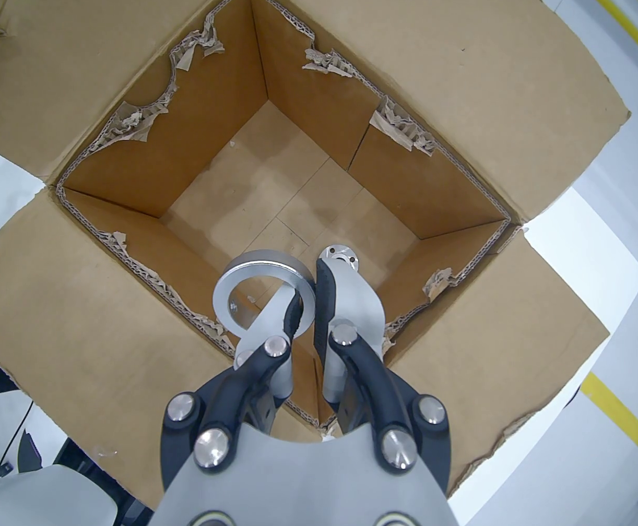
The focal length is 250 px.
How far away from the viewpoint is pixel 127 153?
22.1cm

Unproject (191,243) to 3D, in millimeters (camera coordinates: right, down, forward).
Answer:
(-176, -23, 344)

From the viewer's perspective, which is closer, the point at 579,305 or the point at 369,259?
the point at 579,305

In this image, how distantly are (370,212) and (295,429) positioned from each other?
0.897 feet

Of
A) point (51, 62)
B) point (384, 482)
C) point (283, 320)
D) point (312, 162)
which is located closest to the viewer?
point (384, 482)

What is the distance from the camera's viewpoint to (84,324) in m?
0.18

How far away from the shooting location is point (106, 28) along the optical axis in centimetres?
17.2

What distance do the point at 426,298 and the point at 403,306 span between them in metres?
0.03

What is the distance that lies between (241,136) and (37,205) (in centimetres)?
23.6

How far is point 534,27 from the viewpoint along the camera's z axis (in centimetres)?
17.4

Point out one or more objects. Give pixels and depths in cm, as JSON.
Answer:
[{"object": "open box", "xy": [433, 194], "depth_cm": 25.3}]

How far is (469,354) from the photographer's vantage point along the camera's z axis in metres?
0.20

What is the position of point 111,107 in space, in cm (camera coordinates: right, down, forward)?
(-16.0, -11.9, 18.2)

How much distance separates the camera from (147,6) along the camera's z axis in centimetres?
18.1

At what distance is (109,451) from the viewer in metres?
0.18

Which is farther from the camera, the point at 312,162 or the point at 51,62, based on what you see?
the point at 312,162

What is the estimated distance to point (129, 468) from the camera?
17.7cm

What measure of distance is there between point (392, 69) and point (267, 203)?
21.7 centimetres
